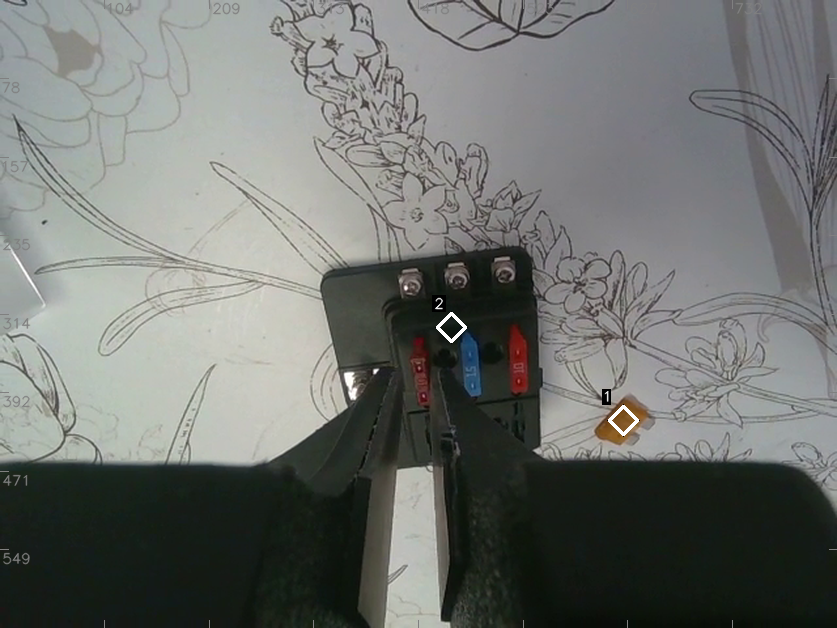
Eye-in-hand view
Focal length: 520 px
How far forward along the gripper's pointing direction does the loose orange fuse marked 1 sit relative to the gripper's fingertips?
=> 0.6 in
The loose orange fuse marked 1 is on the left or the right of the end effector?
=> right
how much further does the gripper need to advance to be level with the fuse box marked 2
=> 0.8 in
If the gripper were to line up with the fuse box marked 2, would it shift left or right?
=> right
